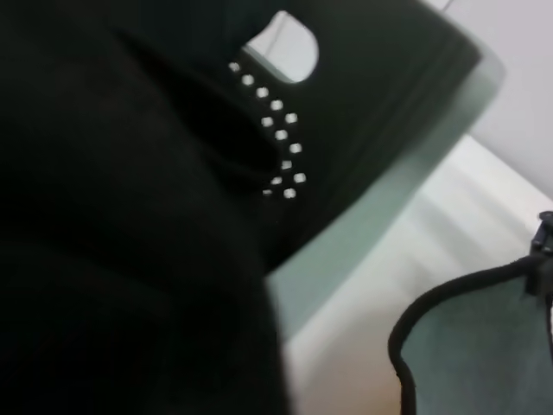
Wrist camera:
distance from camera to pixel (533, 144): 74.7 centimeters
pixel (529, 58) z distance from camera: 71.9 centimeters
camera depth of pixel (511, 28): 71.7 centimeters
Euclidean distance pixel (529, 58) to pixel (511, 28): 4.7 centimeters
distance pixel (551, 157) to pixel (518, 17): 19.7 centimeters
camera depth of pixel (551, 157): 74.2 centimeters
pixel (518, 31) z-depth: 71.5 centimeters
